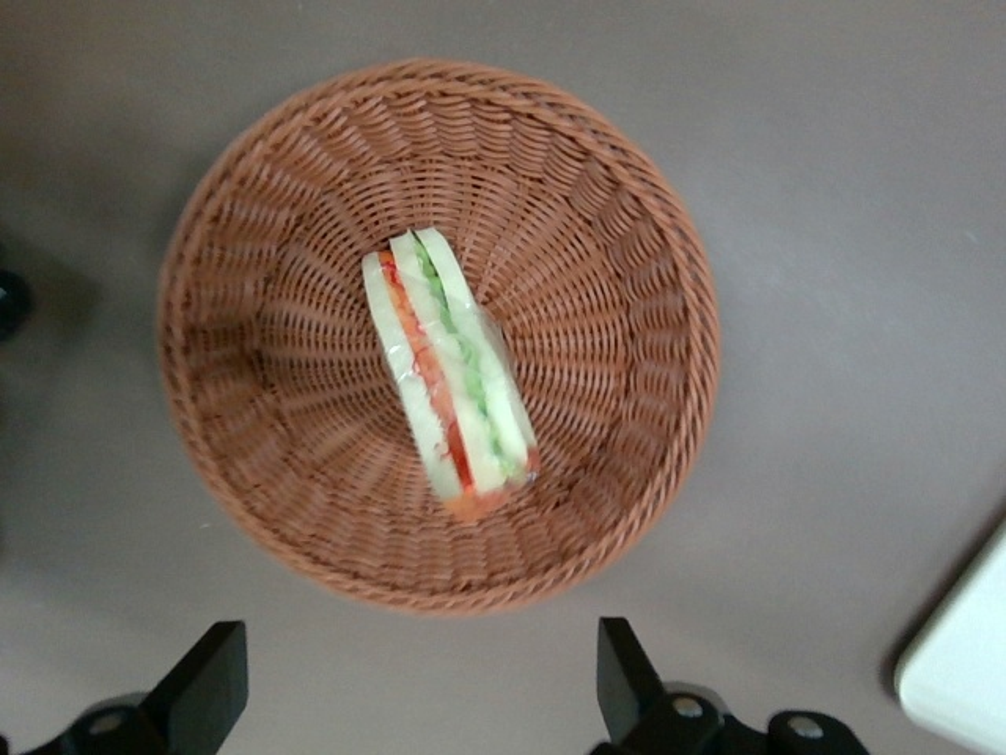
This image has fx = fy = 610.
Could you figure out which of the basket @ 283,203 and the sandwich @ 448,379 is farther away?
the basket
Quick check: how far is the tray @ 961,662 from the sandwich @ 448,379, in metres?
0.41 m
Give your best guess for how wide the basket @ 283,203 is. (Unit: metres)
0.29 m
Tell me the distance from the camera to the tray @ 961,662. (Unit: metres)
0.41 m
